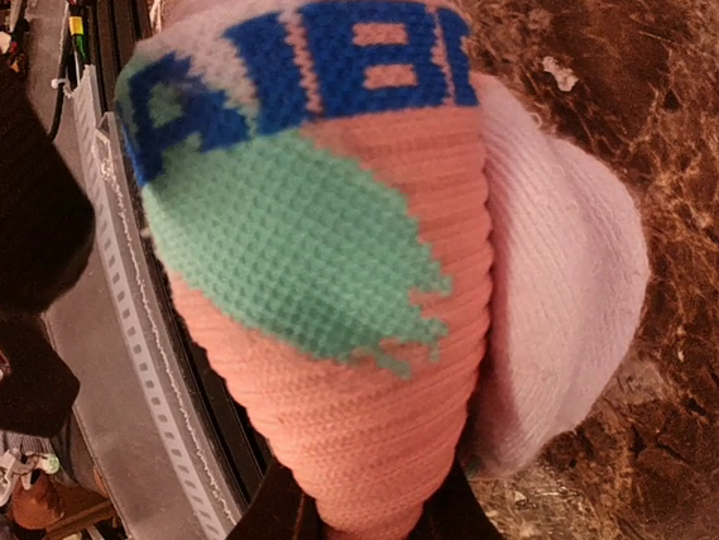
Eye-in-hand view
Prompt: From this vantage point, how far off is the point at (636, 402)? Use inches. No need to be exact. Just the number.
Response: 3

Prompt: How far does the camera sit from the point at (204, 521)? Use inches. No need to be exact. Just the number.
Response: 9

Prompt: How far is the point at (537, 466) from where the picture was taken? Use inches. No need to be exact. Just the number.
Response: 3

